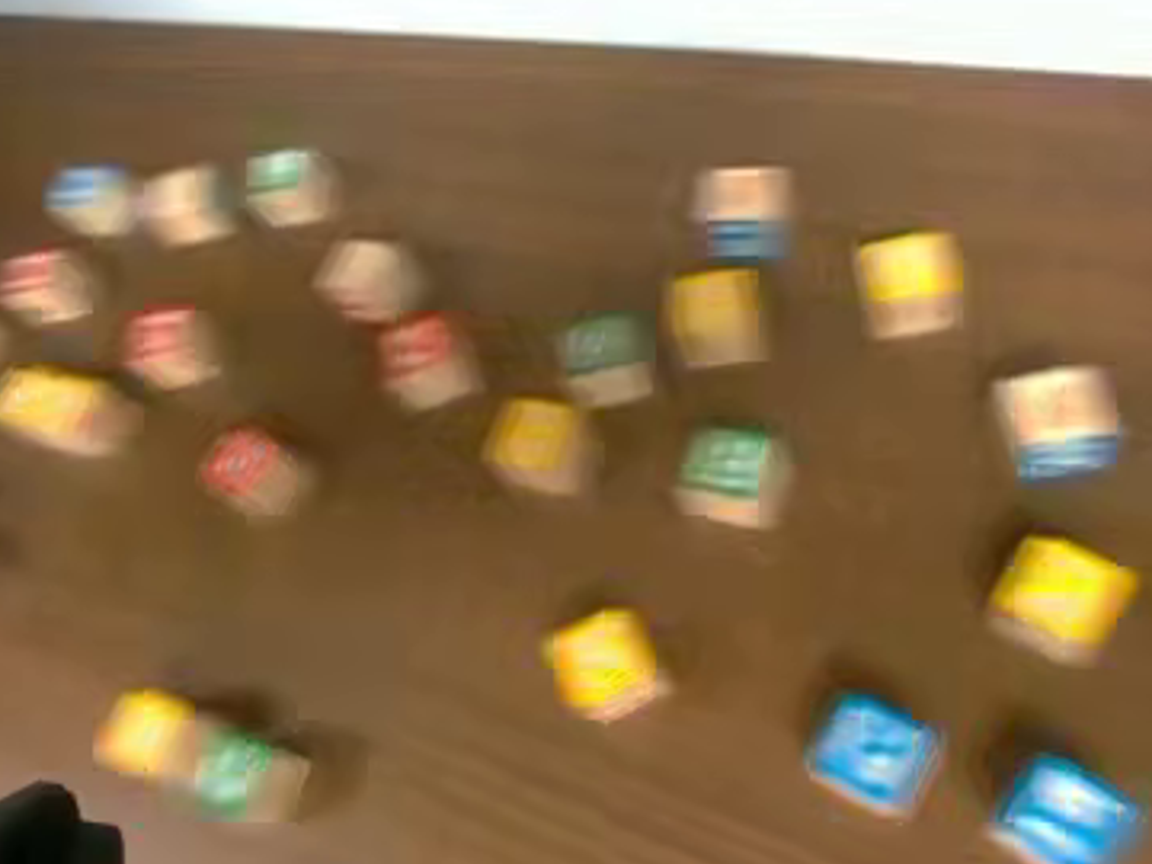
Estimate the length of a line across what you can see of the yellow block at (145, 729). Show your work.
Physical size ≈ 3.6 cm
Opposite edges: (134, 775), (155, 691)
Size in the image = √((155 − 134)² + (775 − 691)²) = 87 px
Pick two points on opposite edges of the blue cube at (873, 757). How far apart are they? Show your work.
Physical size ≈ 3.5 cm
Opposite edges: (852, 801), (896, 712)
Size in the image = √((896 − 852)² + (801 − 712)²) = 99 px
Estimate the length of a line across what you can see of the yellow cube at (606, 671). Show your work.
Physical size ≈ 4.1 cm
Opposite edges: (584, 617), (623, 712)
Size in the image = √((623 − 584)² + (712 − 617)²) = 103 px
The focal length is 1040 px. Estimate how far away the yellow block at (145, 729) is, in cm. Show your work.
Distance = focal length × physical size ÷ size in the image = 1040 × 3.6 ÷ 87 = 43.0 cm
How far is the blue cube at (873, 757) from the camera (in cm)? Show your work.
Distance = focal length × physical size ÷ size in the image = 1040 × 3.5 ÷ 99 = 36.8 cm
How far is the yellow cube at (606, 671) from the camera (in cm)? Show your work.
Distance = focal length × physical size ÷ size in the image = 1040 × 4.1 ÷ 103 = 41.4 cm
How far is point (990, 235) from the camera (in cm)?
48.5
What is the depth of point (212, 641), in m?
0.500
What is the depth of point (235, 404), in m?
0.568
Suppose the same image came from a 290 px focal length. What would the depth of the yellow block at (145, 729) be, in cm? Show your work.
Distance = focal length × physical size ÷ size in the image = 290 × 3.6 ÷ 87 = 12.0 cm
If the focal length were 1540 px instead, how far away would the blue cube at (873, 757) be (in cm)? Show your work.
Distance = focal length × physical size ÷ size in the image = 1540 × 3.5 ÷ 99 = 54.4 cm
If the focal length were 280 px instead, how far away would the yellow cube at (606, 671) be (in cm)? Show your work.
Distance = focal length × physical size ÷ size in the image = 280 × 4.1 ÷ 103 = 11.1 cm
